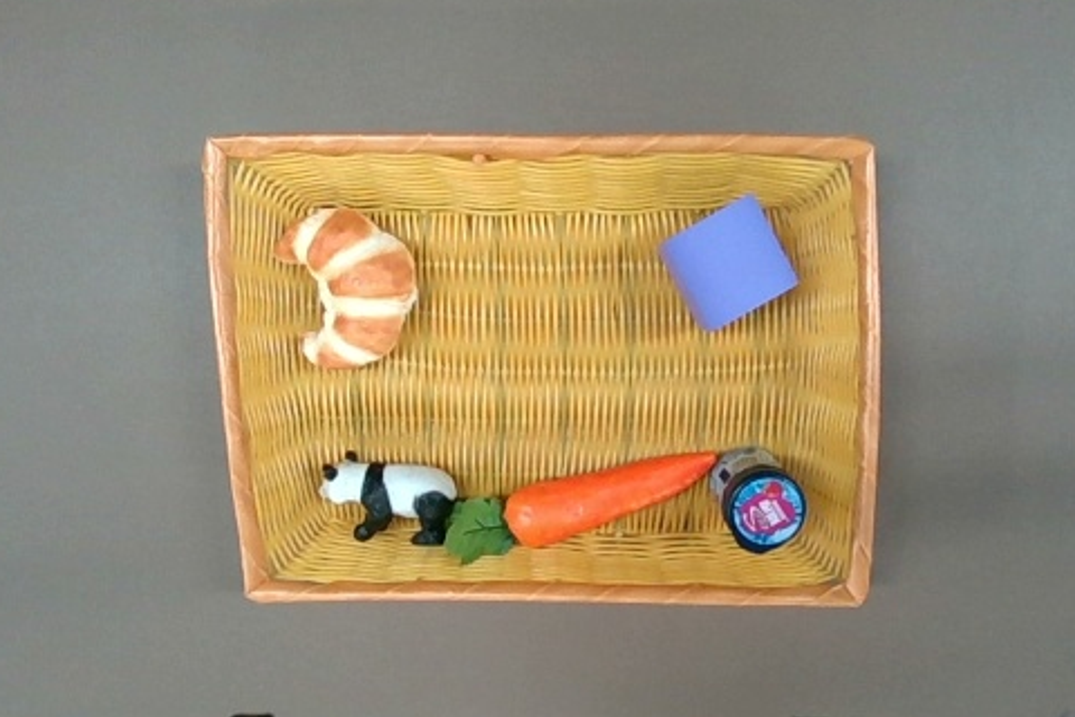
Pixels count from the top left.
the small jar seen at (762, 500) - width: 4.6 centimeters.
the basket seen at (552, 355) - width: 27.9 centimeters.
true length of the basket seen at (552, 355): 39.8 centimeters.
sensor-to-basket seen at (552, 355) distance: 58.0 centimeters.
